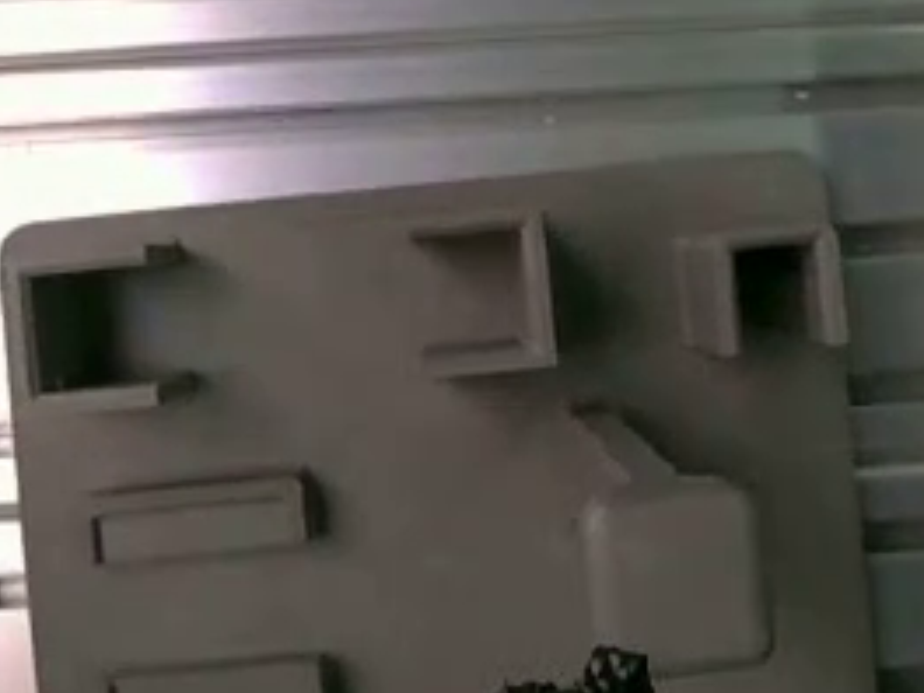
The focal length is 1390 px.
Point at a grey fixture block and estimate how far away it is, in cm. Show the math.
Location: (376, 397)
Edges: (25, 567), (857, 476)
Apparent span = sqrt((857 - 25)**2 + (567 - 476)**2) = 837 px
Physical span ~ 21.8 cm
Distance = focal length * physical span / apparent span = 1390 * 21.8 / 837 = 36.2 cm
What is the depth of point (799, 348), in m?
0.36
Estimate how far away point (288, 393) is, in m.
0.36
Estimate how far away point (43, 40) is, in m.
0.37
